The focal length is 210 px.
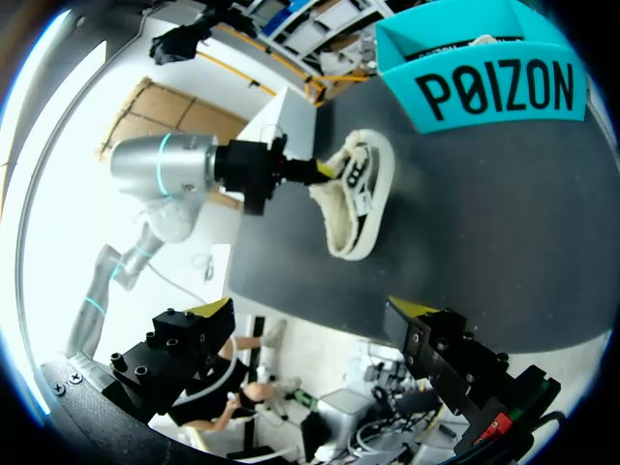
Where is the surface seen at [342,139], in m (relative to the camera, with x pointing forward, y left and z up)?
(0.502, -0.087, 0.238)

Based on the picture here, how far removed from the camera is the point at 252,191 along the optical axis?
0.28 m

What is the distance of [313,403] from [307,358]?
14.46 inches

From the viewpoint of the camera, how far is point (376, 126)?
42.1cm

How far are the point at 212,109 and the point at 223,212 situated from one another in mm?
918

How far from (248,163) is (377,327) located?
0.32 meters

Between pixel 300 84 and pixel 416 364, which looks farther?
pixel 300 84

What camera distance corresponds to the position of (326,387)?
106.3 centimetres

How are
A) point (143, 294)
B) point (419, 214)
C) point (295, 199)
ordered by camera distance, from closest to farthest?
point (419, 214)
point (295, 199)
point (143, 294)

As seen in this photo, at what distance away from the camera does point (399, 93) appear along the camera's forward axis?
25.0 centimetres

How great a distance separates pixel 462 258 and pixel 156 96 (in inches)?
81.00

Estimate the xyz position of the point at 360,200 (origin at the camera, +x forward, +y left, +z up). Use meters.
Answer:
(0.322, -0.083, 0.047)

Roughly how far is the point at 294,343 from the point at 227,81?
253.4cm

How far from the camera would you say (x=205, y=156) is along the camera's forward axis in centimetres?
24.5

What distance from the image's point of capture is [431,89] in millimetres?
216

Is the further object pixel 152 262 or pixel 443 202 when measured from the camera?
pixel 152 262

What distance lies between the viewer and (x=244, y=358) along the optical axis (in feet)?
5.00

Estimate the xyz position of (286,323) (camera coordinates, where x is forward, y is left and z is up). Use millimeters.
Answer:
(1548, 189, -768)

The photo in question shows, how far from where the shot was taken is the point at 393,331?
9.2 cm

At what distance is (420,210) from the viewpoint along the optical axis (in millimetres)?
297

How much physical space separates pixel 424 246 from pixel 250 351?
180.6 cm

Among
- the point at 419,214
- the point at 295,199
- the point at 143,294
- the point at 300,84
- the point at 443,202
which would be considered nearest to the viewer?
the point at 443,202

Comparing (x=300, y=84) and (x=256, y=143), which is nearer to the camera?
(x=256, y=143)
